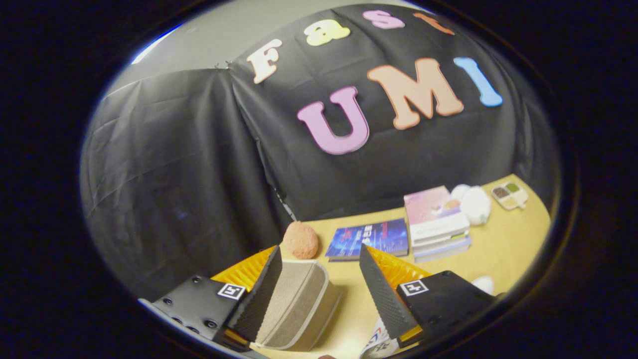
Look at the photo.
Measured from the camera, the flat blue book located at [371, 238] is 47.9 centimeters away.
From the viewpoint of this photo, the beige storage box located at [299, 304] is 21.5 centimeters away.
The surface at [382, 207] is at a depth of 76.8 centimeters.
Between the rough pinkish ball located at [301, 240] and the surface at [412, 221], the nearer to the camera turns out to be the surface at [412, 221].
Measured from the camera, the surface at [329, 130] is 71.1 centimeters away.
The surface at [192, 197] has a depth from the camera of 55.6 centimeters.
